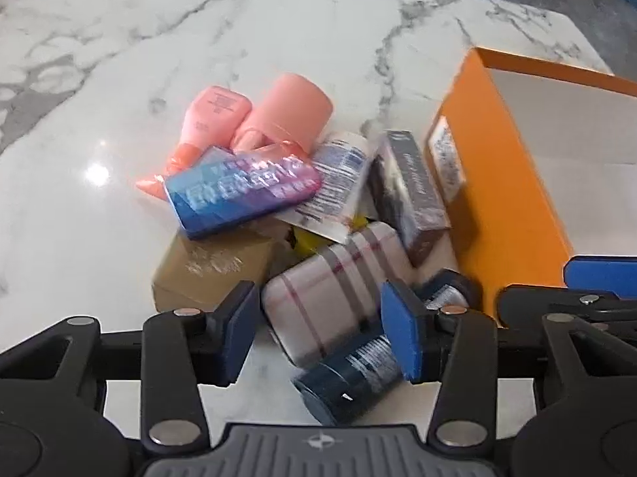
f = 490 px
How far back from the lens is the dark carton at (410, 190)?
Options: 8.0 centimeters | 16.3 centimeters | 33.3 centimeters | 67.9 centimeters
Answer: 33.3 centimeters
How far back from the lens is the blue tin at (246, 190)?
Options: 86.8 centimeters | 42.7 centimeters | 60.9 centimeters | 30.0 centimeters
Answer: 30.0 centimeters
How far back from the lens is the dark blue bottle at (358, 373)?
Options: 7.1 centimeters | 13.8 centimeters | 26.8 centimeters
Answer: 26.8 centimeters
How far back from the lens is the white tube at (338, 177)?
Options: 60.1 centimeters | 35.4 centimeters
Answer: 35.4 centimeters
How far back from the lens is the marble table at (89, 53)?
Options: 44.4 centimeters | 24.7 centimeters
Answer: 44.4 centimeters
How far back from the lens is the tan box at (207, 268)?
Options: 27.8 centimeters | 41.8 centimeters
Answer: 27.8 centimeters
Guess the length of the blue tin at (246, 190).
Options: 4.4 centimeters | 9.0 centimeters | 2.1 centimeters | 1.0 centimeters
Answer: 9.0 centimeters
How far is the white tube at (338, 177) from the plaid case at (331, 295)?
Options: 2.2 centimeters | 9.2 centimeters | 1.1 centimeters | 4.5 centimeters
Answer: 9.2 centimeters
